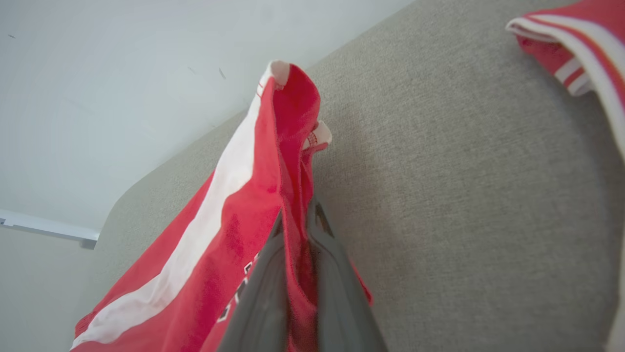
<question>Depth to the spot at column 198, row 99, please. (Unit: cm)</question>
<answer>42.6 centimeters</answer>
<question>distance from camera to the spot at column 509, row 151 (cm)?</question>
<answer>11.0 centimeters</answer>
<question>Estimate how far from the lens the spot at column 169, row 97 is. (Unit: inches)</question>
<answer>16.7 inches</answer>
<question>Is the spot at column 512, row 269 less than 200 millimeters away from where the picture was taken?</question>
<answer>Yes</answer>
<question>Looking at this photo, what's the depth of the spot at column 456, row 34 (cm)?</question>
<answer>15.7 centimeters</answer>
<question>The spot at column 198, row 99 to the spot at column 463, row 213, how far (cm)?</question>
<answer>45.3 centimeters</answer>
